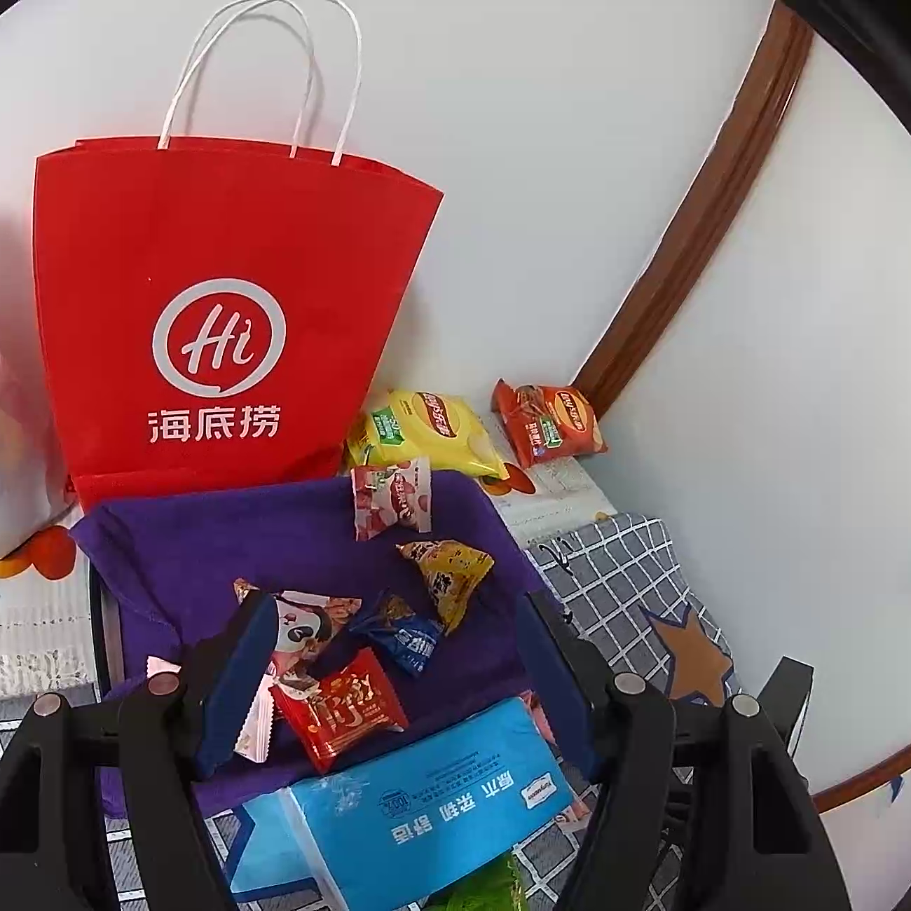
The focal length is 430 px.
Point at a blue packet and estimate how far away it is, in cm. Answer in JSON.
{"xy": [409, 637], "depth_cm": 29.2}
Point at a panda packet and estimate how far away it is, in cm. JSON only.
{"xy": [312, 621], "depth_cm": 23.4}
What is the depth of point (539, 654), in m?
0.09
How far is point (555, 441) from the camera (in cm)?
54.1
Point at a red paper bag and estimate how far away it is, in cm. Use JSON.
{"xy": [218, 286], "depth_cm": 20.7}
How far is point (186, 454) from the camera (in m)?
0.29
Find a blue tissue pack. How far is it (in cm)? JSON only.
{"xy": [389, 830], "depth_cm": 16.4}
